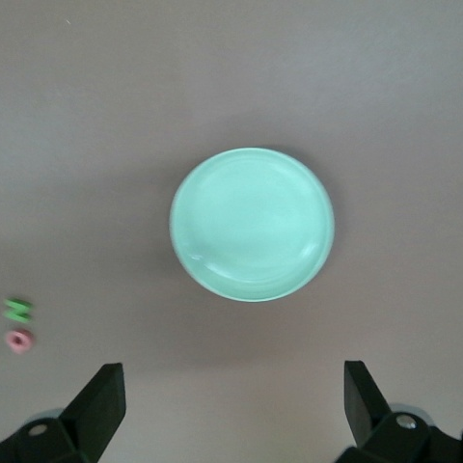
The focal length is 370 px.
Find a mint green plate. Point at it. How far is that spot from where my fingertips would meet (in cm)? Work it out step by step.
Where the fingertips would meet: at (234, 368), depth ~ 16.4 cm
Mint green plate: at (253, 216), depth ~ 48.0 cm
Ahead = object depth - fingertip depth = 48.0 - 16.4 = 31.6 cm
Right of the fingertips ~ 0.4 cm
Down from the fingertips ~ -8.1 cm
Distance = sqrt(ahead**2 + right**2 + down**2) = sqrt(31.6**2 + 0.4**2 + (-8.1)**2) = 32.6 cm
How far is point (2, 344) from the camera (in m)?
0.567
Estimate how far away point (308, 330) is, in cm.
52.8
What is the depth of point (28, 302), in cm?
54.1
